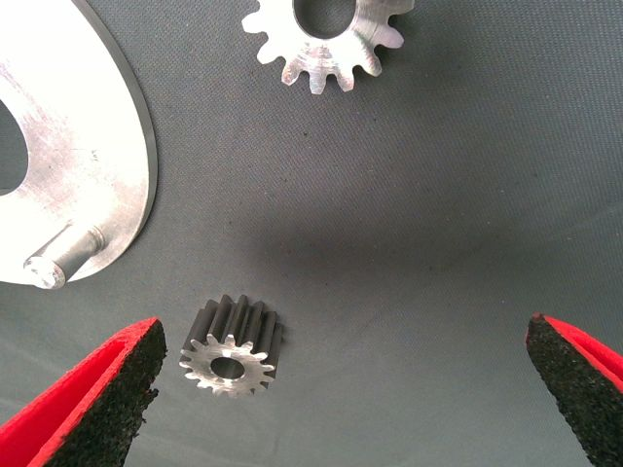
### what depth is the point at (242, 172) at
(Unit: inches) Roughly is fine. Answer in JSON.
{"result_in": 5}

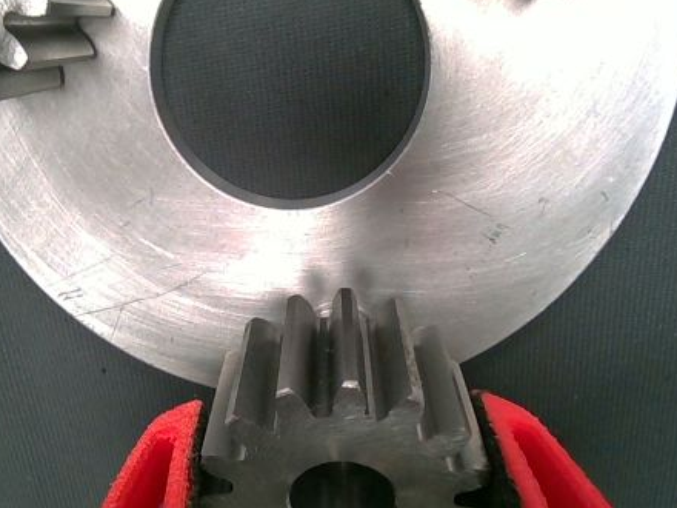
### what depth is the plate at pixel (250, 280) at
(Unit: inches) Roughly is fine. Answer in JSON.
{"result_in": 5}

